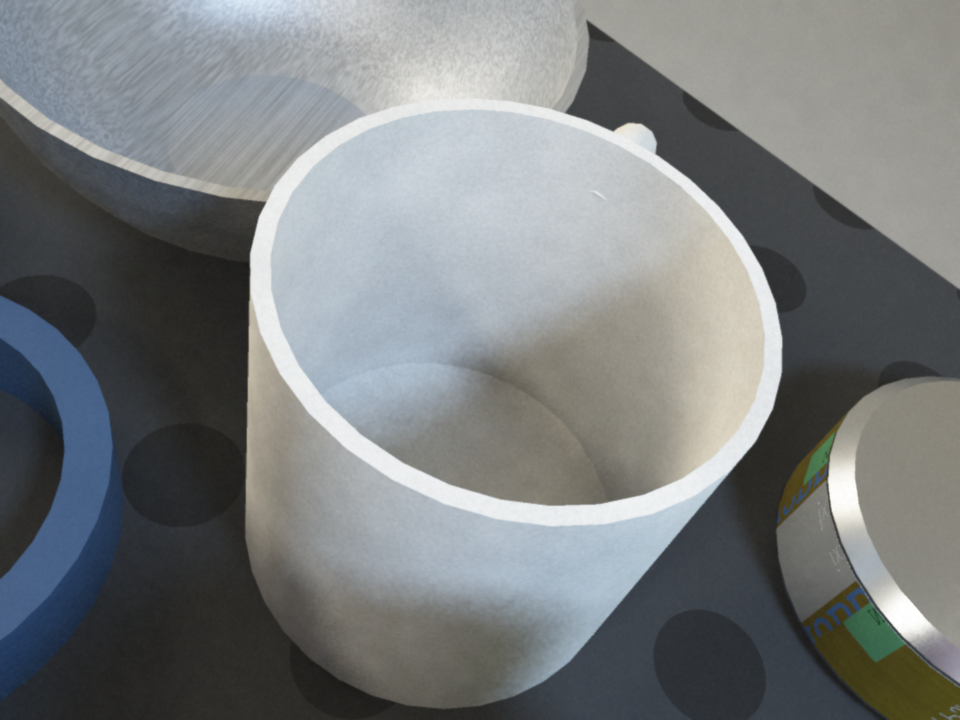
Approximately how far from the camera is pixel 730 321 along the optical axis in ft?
0.57

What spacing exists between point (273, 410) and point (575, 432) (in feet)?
0.36

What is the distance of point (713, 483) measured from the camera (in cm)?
14.3

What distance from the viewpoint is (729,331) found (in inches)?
6.92

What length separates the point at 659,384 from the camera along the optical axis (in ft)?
0.67

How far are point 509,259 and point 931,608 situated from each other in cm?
11.4

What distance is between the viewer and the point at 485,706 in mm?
203

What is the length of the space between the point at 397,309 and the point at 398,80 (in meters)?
0.11

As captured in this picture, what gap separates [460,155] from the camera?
0.19m

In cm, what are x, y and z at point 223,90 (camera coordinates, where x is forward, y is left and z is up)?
(29.0, 7.7, 8.1)

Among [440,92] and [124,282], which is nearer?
[124,282]

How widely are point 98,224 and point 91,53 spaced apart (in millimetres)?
51

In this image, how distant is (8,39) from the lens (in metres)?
0.24

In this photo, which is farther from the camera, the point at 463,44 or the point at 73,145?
the point at 463,44

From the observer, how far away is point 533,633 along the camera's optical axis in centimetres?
16.9

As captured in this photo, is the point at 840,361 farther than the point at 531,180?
Yes

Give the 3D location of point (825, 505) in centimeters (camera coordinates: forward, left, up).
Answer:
(21.6, -7.7, -3.2)

